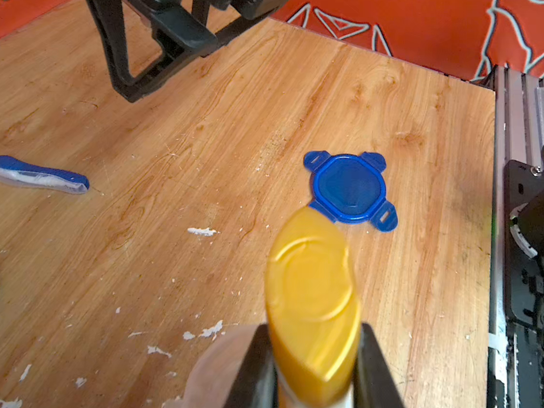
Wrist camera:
object width the yellow cap near x=311, y=292 (mm): 23
depth at the yellow cap near x=311, y=292 (mm): 83
